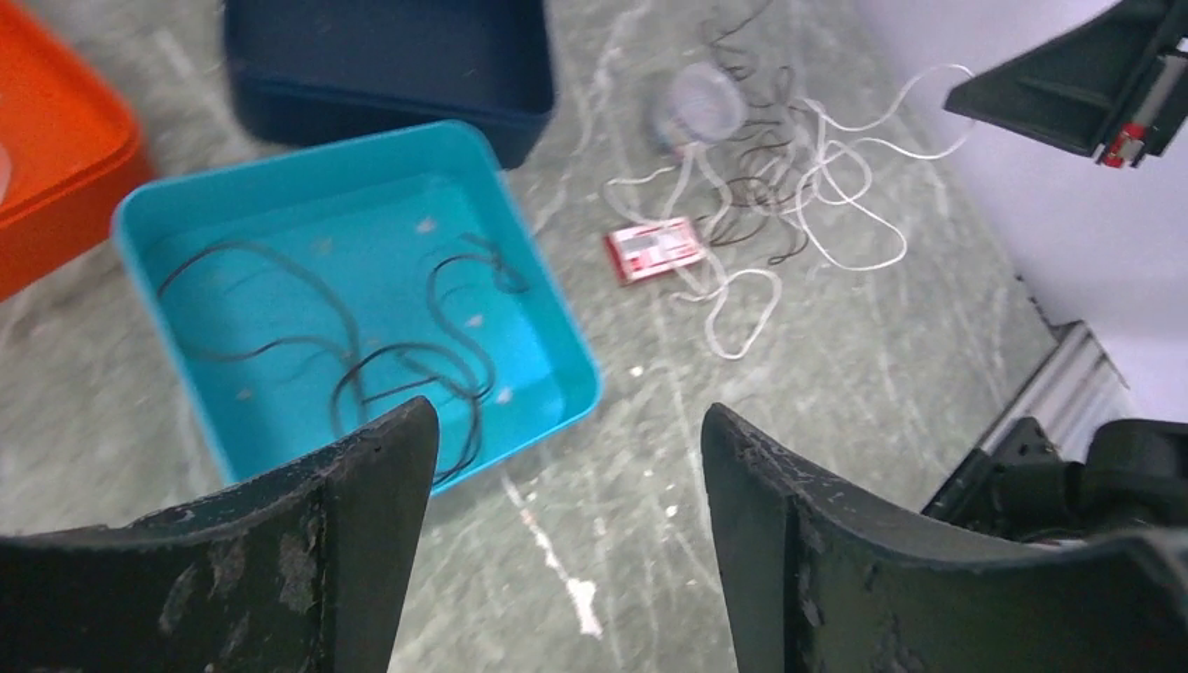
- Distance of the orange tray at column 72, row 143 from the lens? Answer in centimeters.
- That's 30.6 cm.
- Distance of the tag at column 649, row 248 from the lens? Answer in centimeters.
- That's 42.9 cm.
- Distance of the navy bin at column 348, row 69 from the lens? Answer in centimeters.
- That's 38.4 cm.
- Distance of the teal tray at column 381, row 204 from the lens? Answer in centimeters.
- That's 36.8 cm.
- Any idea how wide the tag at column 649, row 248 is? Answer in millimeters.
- Roughly 37 mm.
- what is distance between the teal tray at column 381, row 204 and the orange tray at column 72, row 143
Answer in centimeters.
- Looks like 15.2 cm.
